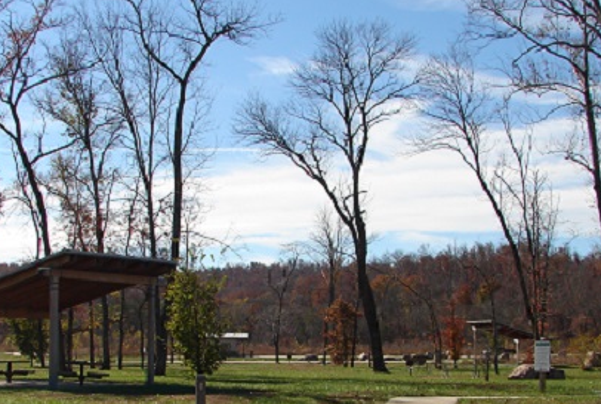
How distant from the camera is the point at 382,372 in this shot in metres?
36.1

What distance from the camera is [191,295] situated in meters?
18.8

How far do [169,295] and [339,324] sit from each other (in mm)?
26882

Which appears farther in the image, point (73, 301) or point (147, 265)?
point (73, 301)

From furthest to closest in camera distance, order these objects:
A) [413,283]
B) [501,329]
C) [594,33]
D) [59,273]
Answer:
[413,283], [501,329], [594,33], [59,273]

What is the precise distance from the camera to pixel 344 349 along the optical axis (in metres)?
46.2

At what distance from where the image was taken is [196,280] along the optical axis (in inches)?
745

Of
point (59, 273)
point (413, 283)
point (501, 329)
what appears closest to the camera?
point (59, 273)

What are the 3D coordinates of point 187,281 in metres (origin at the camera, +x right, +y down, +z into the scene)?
(-2.39, 1.69, 18.82)

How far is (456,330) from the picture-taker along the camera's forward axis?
43.5 meters

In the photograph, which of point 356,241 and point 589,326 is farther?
point 589,326

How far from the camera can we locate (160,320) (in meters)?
35.2

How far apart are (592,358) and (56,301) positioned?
1238 inches

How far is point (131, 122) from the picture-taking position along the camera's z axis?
40172mm

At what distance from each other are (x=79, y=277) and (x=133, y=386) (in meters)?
3.17

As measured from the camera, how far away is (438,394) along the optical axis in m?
20.6

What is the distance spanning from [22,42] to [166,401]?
21990 mm

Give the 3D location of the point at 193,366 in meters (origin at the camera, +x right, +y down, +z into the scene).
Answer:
(-2.35, 3.60, 19.50)

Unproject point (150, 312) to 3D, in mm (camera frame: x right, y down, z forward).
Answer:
(-4249, 3142, 25199)

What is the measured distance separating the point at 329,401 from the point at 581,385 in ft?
33.7

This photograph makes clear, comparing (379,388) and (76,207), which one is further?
(76,207)

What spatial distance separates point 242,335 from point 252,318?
3.04 m

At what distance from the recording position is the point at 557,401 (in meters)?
17.5
